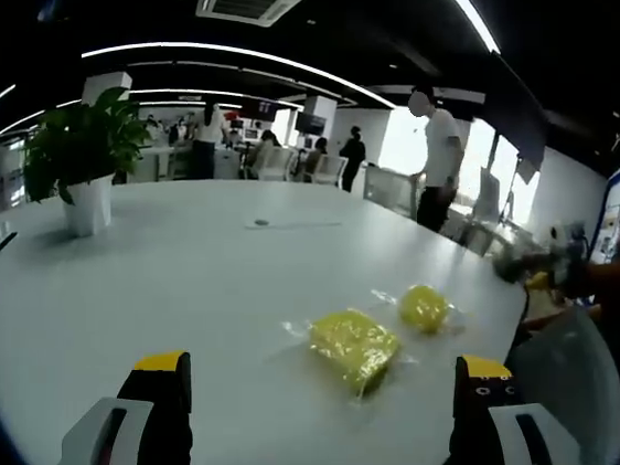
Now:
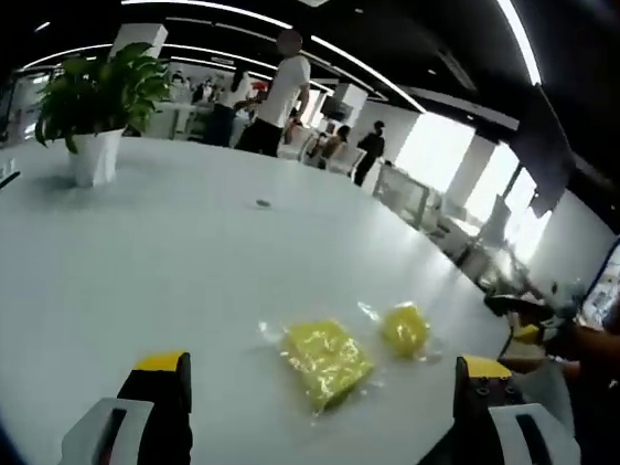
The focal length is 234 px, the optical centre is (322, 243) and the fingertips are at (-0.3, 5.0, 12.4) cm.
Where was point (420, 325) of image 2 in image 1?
[438, 301]
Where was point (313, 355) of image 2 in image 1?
[342, 343]
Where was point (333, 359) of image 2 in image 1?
[362, 344]
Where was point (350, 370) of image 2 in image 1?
[381, 351]
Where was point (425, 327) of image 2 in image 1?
[443, 303]
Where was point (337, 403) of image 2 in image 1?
[375, 384]
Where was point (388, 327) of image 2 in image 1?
[408, 308]
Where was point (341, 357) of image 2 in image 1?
[369, 340]
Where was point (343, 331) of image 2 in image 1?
[366, 318]
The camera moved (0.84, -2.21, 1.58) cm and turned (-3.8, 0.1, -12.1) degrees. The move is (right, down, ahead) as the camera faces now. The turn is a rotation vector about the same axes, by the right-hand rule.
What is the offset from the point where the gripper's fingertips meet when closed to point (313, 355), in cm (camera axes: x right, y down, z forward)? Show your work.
Match in image 1: (342, 343)
Lens distortion: too large to triangulate
Estimated depth ~ 21.1 cm
Right of the camera ~ -0.9 cm
Down from the camera ~ 11.0 cm
From the fingertips = (right, down, depth) - fingertips = (-0.9, 11.0, 21.1) - (-0.3, 5.0, 12.4) = (-0.6, 6.0, 8.7) cm
Between the fingers? no
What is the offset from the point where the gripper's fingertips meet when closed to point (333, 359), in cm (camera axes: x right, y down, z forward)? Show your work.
Match in image 1: (362, 344)
Lens distortion: too large to triangulate
Estimated depth ~ 21.7 cm
Right of the camera ~ 1.1 cm
Down from the camera ~ 11.7 cm
From the fingertips = (right, down, depth) - fingertips = (1.1, 11.7, 21.7) - (-0.3, 5.0, 12.4) = (1.4, 6.7, 9.3) cm
Between the fingers? no
